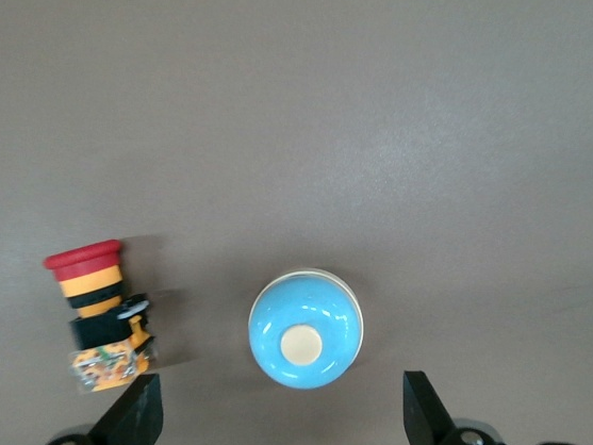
Q: Using depth, how far is the blue bell near [307, 329] from point [257, 261], in cm? Tell me briefly.
A: About 5.8 cm, straight-line.
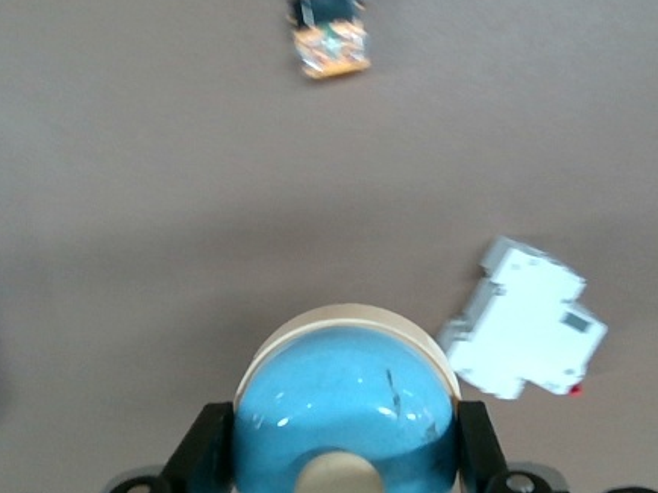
Q: Using depth, how far is point [369, 160] from the breaker near [523, 337], in cm? Tell me briefly.
A: About 12.6 cm, straight-line.
